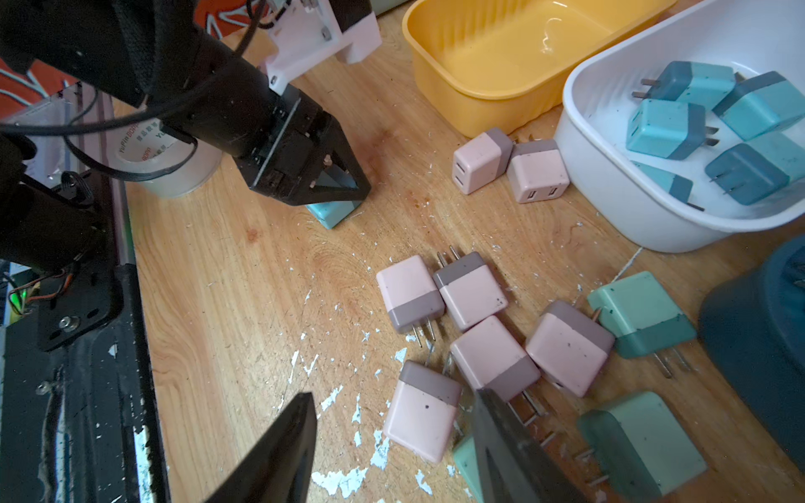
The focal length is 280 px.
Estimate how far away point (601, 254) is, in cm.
23.4
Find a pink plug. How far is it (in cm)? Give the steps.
Location: (421, 422)
Endpoints: (392, 401), (454, 422)
Size in pixels = √((454 - 392)² + (422 - 401)²) = 65 px
Physical size ≈ 4.1 cm
Depth = focal length · physical size / size in pixels = 280 · 4.1 / 65 = 17.7 cm
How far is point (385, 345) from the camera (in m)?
0.23
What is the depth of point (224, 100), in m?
0.17
